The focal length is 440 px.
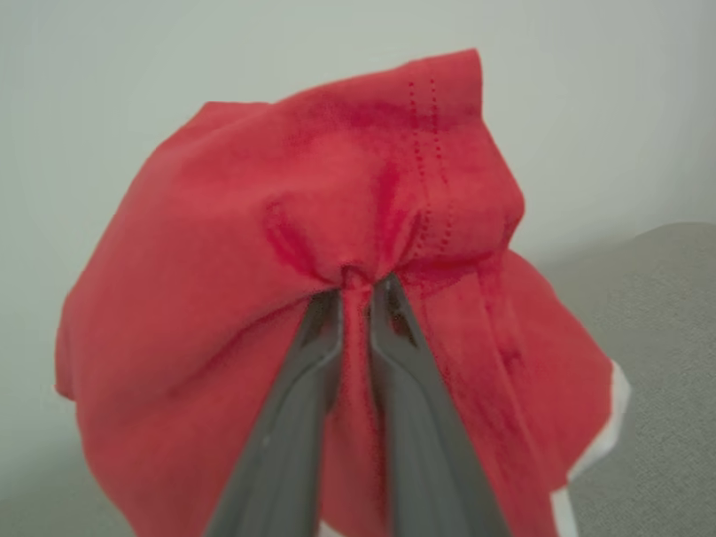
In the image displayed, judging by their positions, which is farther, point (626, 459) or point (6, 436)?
point (6, 436)

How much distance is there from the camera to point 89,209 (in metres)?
0.408

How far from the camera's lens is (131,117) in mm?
379

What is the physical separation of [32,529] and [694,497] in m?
0.511

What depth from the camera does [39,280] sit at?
427mm

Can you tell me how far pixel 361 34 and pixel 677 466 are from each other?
1.469 feet

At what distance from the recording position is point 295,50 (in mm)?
399

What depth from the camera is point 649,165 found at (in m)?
0.660

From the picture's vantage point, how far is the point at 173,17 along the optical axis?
350 millimetres

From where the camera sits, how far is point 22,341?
0.454 m

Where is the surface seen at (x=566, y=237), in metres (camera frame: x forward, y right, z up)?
(0.676, 0.322, 0.049)

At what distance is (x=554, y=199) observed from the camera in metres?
0.623

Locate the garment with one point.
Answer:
(315, 169)

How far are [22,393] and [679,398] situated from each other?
2.157 ft

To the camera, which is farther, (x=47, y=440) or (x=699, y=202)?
(x=699, y=202)

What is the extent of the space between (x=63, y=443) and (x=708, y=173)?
105.0 cm

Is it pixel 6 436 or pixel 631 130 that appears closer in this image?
pixel 6 436

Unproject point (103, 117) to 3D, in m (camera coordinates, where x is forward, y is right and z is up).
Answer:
(0.372, -0.226, 0.134)
